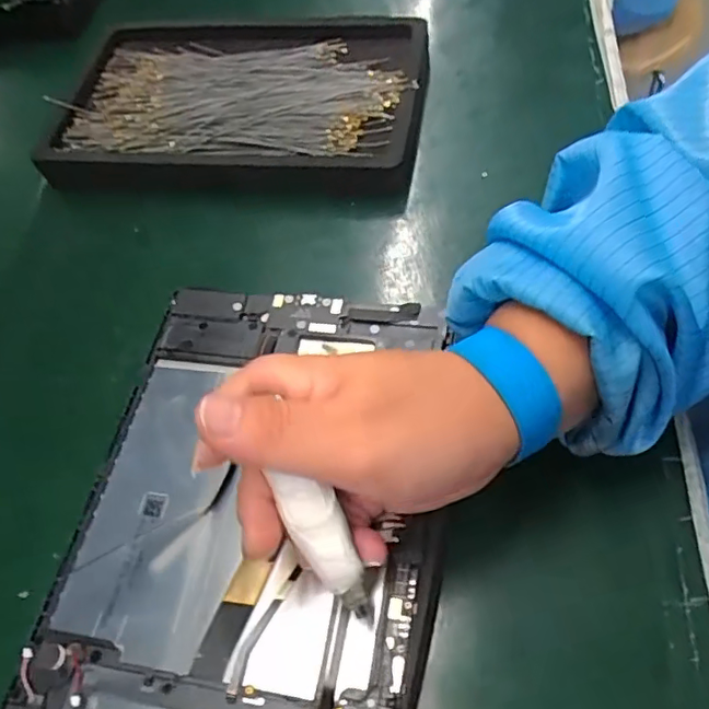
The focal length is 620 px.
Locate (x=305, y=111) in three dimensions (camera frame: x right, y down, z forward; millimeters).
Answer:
(-31, -154, 413)

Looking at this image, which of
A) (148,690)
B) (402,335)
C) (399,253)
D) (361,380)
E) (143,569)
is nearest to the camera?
(361,380)

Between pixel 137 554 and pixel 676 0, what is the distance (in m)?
0.954

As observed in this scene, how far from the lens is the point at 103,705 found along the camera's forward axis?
227 millimetres

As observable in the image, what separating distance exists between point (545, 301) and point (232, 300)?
16.9cm

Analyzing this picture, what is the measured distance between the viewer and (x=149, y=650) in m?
0.236

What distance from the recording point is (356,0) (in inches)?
40.96

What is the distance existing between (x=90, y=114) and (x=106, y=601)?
13.48 inches

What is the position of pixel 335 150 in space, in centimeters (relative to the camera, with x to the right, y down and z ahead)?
(-1.1, -12.6, 39.8)

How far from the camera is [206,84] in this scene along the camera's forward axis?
0.442 meters

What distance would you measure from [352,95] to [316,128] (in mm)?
36

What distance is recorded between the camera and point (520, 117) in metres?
0.420

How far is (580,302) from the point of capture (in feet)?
0.686

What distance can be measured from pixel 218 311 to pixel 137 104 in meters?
0.209

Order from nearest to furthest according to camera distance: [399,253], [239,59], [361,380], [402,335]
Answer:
[361,380] < [402,335] < [399,253] < [239,59]

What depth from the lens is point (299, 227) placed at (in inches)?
15.25

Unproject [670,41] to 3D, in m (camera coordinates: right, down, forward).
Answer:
(0.448, -0.441, 0.902)

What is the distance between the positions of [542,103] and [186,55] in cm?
25.8

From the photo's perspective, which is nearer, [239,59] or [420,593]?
[420,593]

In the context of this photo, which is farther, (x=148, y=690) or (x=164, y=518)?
(x=164, y=518)

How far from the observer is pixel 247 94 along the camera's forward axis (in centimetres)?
43.2

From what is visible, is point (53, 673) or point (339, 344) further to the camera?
point (339, 344)

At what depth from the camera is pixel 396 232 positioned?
37.4 cm
